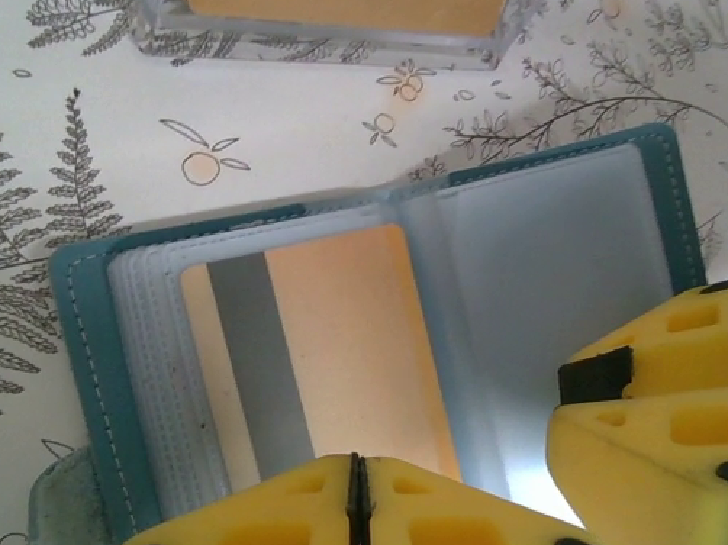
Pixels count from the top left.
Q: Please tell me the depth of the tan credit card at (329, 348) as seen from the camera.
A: 127 mm.
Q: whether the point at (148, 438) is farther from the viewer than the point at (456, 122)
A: No
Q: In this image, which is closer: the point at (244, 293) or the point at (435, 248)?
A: Should be the point at (244, 293).
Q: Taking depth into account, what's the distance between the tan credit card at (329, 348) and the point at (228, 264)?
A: Best guess: 29 mm.
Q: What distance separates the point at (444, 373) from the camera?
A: Maybe 141 mm.
